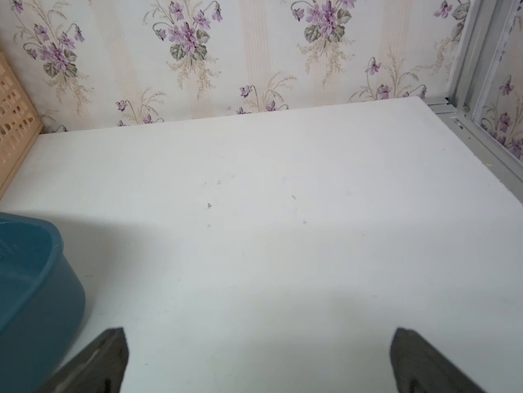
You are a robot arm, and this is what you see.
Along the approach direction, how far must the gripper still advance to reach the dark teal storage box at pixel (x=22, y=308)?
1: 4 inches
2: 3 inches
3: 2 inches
3: 2 inches
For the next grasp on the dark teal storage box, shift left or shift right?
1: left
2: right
1: left
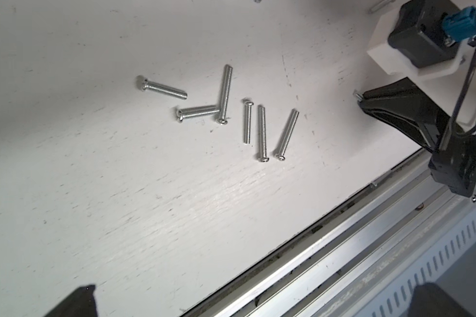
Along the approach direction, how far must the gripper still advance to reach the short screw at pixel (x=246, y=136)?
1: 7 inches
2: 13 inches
1: 7 inches
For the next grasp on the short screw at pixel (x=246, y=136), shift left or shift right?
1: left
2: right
1: left
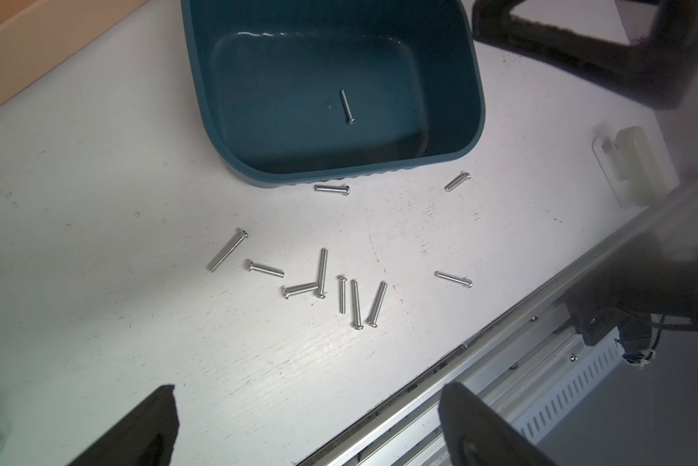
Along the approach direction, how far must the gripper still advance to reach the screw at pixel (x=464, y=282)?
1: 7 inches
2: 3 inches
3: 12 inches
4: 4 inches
1: 7 inches
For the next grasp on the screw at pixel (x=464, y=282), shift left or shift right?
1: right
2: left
1: right
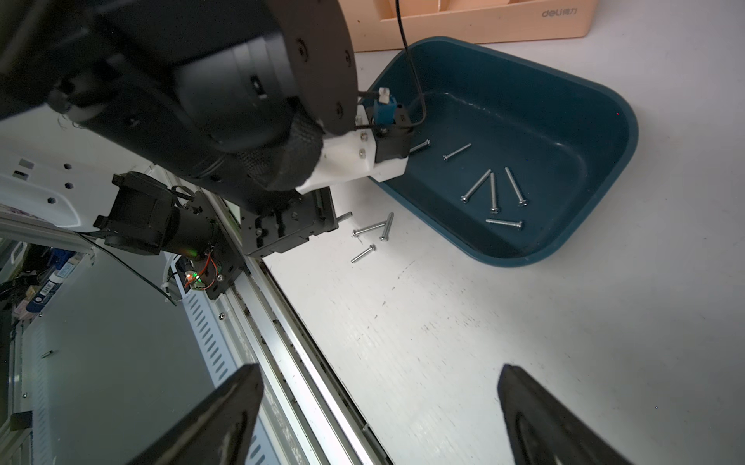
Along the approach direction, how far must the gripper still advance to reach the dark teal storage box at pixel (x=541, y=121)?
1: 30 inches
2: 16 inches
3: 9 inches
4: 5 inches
3: 9 inches
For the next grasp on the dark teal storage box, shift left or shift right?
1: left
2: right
2: right
